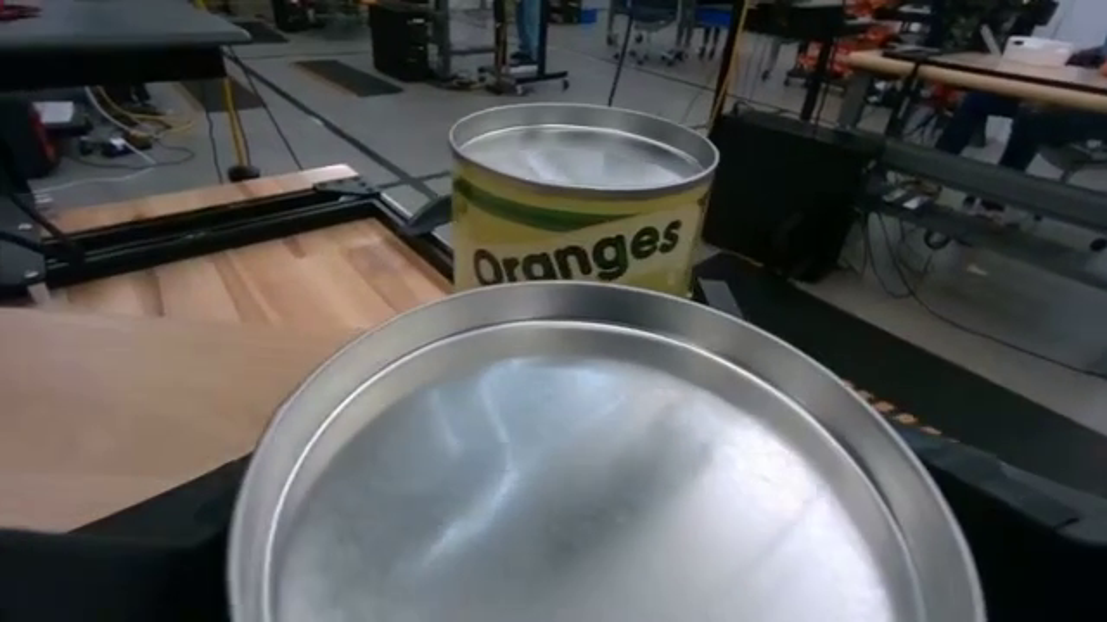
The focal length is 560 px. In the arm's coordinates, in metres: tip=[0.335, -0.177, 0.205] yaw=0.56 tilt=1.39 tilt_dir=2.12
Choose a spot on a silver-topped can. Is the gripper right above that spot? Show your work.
Silver-topped can: pixel (597, 467)
Spot straight below the gripper: (603, 409)
Gap right in the image ≈ -0.004 m
Gap up in the image ≈ -0.025 m
Image right, in the arm's axes = (cos(yaw), sin(yaw)) = (cos(0.56), sin(0.56)) = (0.847, 0.531)
Image up, in the arm's axes = (-sin(yaw), cos(yaw)) = (-0.531, 0.847)
Move = gap right × image right + gap up × image up = -0.004 × (0.847, 0.531) + (-0.025) × (-0.531, 0.847) = (0.010, -0.023) m
Target = tip + move = (0.335, -0.177) + (0.010, -0.023) = (0.345, -0.200) m
Distance to move = √(0.010² + (-0.023)²) = 0.025 m
Lined up (within 0.02 m)? 0.025 ≥ 0.02, so no
